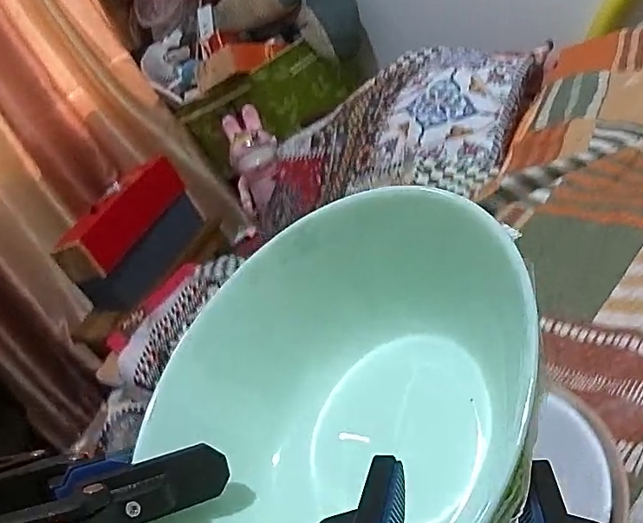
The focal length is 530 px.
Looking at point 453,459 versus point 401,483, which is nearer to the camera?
point 401,483

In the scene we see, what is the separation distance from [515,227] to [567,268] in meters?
0.076

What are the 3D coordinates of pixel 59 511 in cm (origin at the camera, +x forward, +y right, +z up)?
(12.3, -7.6, -6.2)

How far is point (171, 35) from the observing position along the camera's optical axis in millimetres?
1710

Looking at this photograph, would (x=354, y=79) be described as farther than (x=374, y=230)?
Yes

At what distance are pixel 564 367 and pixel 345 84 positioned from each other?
1503 millimetres

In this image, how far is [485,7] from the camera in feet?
4.565

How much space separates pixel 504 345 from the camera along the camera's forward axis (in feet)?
0.433

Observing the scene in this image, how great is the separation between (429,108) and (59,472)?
680 millimetres

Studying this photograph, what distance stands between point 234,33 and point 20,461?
1.652 metres

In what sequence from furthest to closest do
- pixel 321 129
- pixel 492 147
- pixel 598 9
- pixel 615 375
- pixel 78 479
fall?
pixel 598 9
pixel 321 129
pixel 492 147
pixel 615 375
pixel 78 479

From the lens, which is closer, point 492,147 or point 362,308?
point 362,308

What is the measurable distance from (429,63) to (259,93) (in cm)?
72.6

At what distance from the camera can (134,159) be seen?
1631mm

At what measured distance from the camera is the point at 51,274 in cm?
146.9

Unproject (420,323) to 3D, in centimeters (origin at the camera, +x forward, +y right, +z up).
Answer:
(17.0, 3.2, -2.0)

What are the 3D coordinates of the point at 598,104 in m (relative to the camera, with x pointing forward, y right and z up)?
(0.581, 0.327, 0.207)

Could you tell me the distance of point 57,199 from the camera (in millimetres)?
1497

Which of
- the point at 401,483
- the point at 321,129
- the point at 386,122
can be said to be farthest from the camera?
the point at 321,129

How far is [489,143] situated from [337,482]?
1.998 feet

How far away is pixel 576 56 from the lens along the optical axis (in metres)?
0.688

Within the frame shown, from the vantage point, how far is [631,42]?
2.061 ft

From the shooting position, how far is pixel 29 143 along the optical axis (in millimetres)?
1436
